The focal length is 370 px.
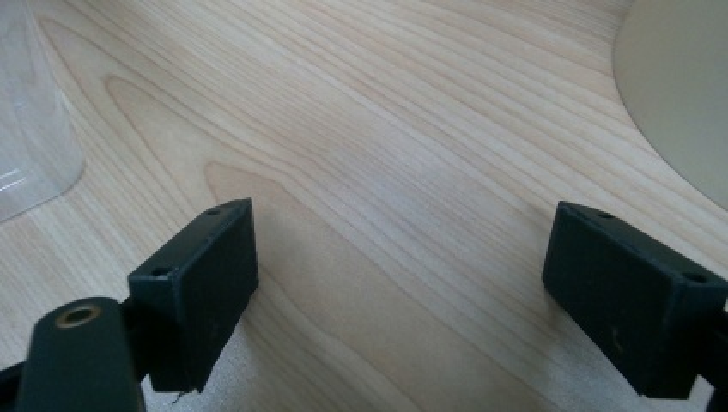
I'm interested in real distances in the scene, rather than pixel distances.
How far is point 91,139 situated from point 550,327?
15.1 centimetres

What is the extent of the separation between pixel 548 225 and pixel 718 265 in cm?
4.5

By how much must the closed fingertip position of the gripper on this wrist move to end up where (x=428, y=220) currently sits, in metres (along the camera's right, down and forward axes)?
(0.010, -0.002, -0.004)

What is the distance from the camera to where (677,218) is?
0.355 ft

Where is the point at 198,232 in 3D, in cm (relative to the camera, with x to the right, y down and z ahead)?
(-3.2, 0.5, 7.3)

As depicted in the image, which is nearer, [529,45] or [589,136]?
[589,136]

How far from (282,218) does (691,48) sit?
12.6cm

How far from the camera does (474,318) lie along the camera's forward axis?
96 millimetres

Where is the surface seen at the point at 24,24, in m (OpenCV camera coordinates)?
(-0.137, -0.073, 0.150)

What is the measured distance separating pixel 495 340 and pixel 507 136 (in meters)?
0.066

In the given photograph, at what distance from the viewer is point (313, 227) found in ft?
0.354

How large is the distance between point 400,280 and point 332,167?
0.136 feet

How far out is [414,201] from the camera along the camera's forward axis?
0.366 feet

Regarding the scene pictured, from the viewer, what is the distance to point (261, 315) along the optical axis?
97mm

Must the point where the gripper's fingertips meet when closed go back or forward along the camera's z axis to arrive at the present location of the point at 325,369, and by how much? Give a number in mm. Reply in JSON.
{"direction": "back", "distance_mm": 22}

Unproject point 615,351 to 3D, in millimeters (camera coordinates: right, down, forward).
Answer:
(46, 27, 68)

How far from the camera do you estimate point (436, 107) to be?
129mm

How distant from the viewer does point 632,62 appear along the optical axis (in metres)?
0.129

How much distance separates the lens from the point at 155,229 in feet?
0.354

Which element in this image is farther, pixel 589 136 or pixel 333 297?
pixel 589 136

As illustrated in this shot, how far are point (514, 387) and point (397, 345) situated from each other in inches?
1.14

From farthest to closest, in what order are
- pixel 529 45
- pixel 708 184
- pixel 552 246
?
pixel 529 45 → pixel 708 184 → pixel 552 246

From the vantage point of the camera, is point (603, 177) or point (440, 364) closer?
point (440, 364)

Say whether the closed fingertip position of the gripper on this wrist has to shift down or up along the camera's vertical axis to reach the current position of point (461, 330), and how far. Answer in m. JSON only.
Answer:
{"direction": "down", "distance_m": 0.025}

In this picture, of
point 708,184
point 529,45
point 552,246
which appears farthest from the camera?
point 529,45

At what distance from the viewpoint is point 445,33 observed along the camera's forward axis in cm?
14.7

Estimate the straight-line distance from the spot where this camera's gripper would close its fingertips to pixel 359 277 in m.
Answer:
0.020
